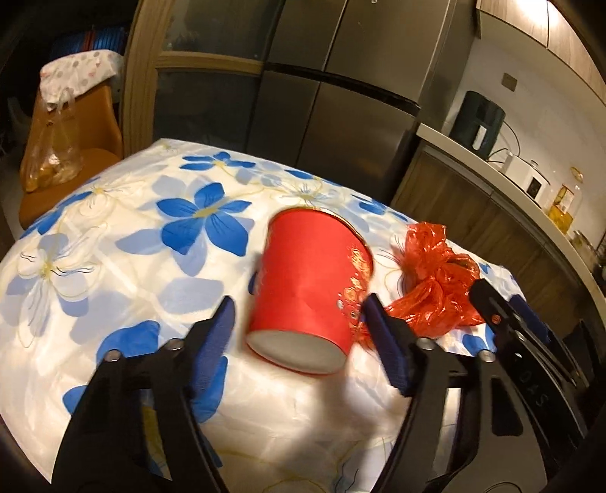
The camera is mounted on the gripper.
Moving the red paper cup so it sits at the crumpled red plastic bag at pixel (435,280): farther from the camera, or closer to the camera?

Farther.

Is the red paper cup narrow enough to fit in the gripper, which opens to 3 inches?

Yes.

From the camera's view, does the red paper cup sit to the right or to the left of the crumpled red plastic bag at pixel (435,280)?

Left.

